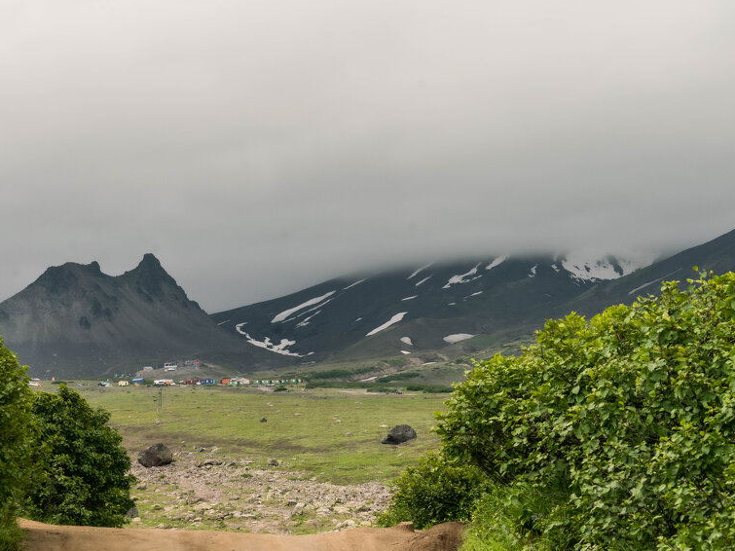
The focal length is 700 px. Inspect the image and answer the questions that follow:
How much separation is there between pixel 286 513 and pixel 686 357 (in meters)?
65.4

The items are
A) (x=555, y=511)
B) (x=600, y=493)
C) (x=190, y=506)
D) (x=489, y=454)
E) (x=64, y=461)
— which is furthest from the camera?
(x=190, y=506)

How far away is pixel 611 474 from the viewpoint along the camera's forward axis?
42.6 ft

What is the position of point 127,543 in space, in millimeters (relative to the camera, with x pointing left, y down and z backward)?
(7100, 7919, -19868)

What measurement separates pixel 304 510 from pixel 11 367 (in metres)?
59.6

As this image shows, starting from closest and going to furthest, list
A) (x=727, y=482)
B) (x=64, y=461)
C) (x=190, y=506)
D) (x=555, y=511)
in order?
1. (x=727, y=482)
2. (x=555, y=511)
3. (x=64, y=461)
4. (x=190, y=506)

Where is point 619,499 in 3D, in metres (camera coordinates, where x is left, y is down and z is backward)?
(-4.56, 4.09, -13.04)

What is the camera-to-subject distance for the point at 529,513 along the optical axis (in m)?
16.2

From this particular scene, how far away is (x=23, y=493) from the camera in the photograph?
18660 millimetres

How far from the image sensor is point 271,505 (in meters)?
78.5

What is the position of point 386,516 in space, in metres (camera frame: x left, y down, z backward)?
(-0.78, 10.13, -29.22)

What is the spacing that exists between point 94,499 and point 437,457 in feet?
68.4

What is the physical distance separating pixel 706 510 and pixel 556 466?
452 centimetres

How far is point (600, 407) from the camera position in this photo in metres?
13.5

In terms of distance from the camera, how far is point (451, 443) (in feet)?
63.5

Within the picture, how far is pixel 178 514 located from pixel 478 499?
194ft

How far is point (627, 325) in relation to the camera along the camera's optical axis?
1476 centimetres

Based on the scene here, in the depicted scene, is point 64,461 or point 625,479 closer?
point 625,479

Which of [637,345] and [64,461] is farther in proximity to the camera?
[64,461]

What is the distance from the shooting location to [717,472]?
11695mm

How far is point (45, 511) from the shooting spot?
32793mm

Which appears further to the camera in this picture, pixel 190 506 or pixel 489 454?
pixel 190 506

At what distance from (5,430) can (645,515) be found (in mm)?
14857
